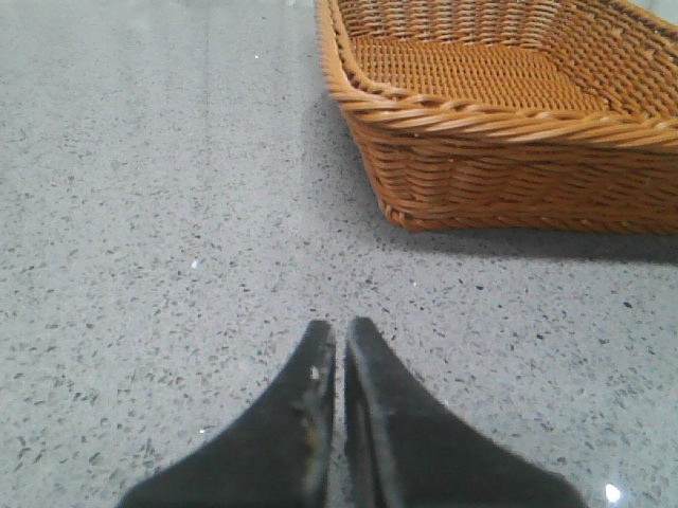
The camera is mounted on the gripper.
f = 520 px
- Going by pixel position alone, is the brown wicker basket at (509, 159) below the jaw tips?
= no
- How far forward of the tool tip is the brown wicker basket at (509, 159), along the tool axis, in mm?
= 93
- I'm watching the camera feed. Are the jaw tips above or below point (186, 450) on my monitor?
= above
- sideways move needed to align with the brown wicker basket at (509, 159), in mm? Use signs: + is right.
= 64
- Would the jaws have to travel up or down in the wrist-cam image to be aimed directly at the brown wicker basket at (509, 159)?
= up
